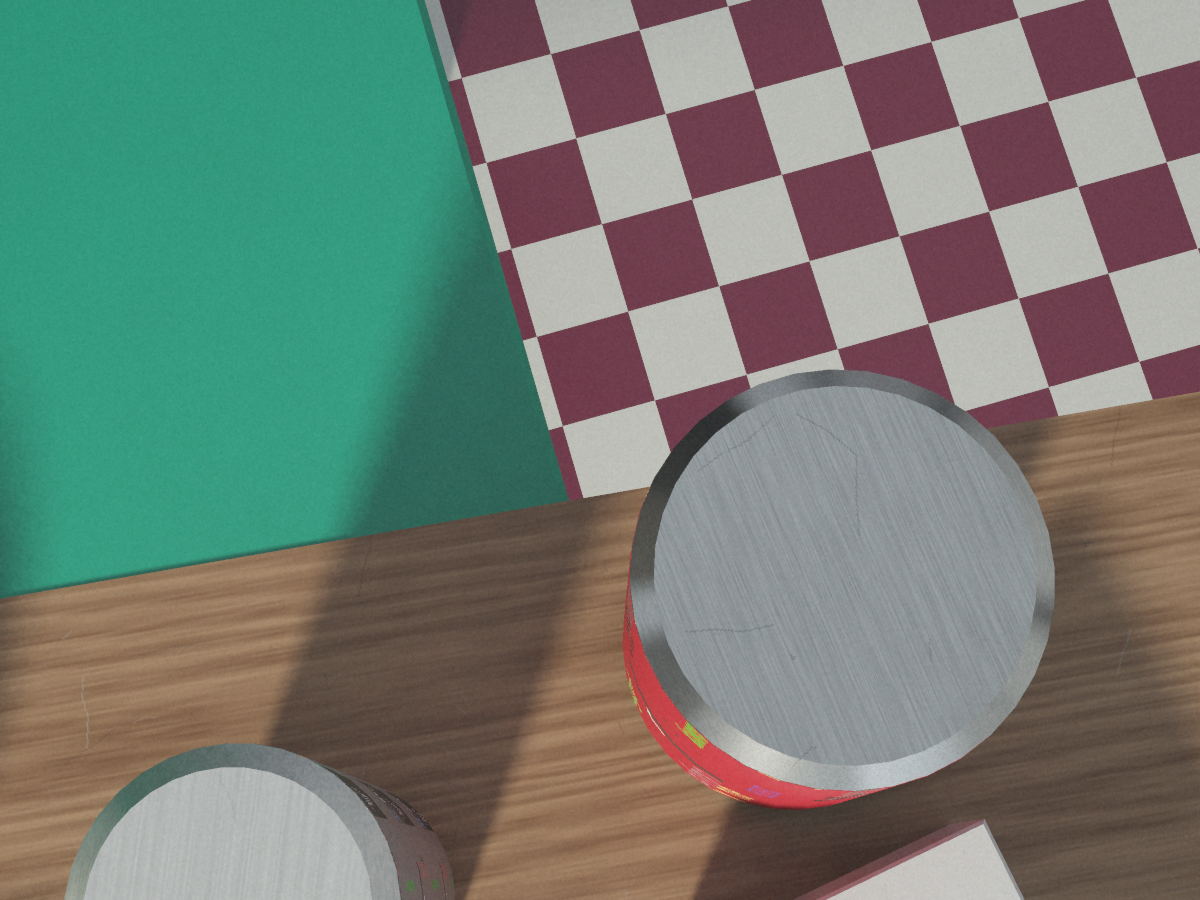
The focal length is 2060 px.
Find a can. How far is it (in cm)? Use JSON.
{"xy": [833, 590], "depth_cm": 35.4}
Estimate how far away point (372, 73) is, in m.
0.490
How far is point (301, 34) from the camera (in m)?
0.492
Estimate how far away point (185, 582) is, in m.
0.465
